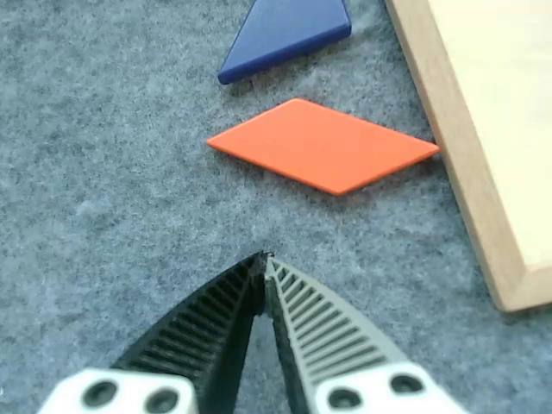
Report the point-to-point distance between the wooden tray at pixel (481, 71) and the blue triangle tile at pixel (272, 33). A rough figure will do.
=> 0.07 meters
